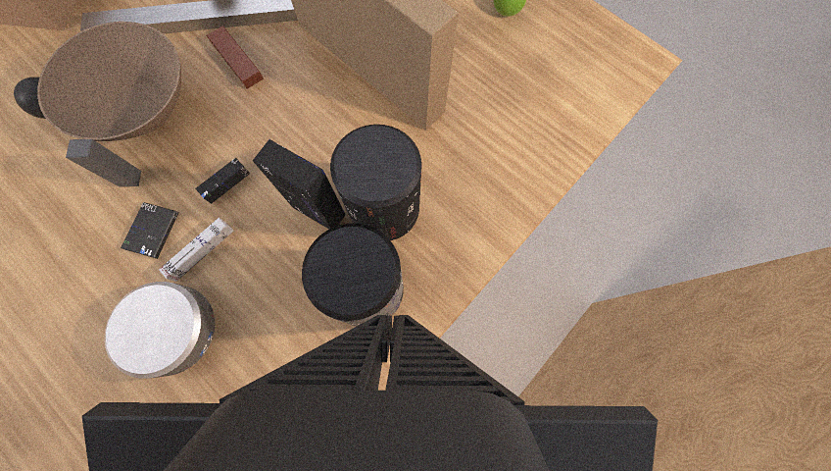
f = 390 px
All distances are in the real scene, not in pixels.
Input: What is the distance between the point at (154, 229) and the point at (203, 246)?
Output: 2.5 inches.
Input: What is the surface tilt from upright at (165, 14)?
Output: 90°.
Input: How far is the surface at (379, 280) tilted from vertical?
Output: 90°.
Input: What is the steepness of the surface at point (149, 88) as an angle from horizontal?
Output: 0°.
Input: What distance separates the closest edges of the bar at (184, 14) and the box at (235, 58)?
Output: 0.4 inches.
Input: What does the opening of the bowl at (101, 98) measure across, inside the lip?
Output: 5.4 inches.
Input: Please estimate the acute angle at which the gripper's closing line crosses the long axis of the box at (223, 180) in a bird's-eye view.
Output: 44°.
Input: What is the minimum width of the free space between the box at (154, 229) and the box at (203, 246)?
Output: 0.8 inches.
